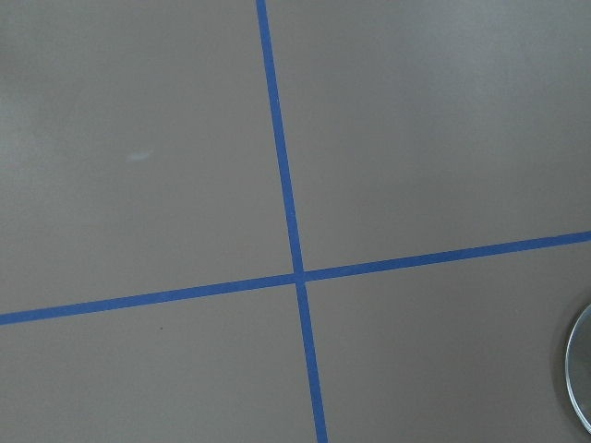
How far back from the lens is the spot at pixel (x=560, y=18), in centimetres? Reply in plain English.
Relative to the camera, the spot at pixel (x=560, y=18) sits at a depth of 47.0 centimetres.
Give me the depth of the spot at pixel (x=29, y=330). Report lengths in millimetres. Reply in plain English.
The range from the camera to the spot at pixel (x=29, y=330) is 407 millimetres.
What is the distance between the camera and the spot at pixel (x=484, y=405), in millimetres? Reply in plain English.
Looking through the camera, the spot at pixel (x=484, y=405) is about 421 millimetres away.
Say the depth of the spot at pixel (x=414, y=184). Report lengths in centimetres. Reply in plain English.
The depth of the spot at pixel (x=414, y=184) is 44.2 centimetres.
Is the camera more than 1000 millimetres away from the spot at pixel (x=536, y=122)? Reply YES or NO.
NO
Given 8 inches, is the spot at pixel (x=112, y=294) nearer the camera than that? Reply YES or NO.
NO
